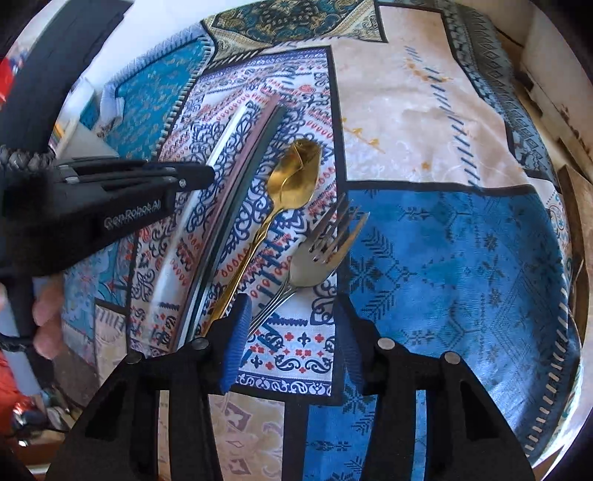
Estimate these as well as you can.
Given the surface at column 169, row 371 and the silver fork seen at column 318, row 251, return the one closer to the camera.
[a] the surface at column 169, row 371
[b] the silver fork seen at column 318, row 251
a
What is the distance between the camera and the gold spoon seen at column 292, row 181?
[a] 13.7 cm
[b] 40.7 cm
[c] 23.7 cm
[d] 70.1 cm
a
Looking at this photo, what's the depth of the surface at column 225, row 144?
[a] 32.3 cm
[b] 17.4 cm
b
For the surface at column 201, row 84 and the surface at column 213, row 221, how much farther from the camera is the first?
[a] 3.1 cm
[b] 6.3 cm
b
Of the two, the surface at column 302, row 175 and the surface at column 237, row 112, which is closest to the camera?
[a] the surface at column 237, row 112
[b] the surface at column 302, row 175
b
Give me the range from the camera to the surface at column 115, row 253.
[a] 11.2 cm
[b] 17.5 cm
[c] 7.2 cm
b
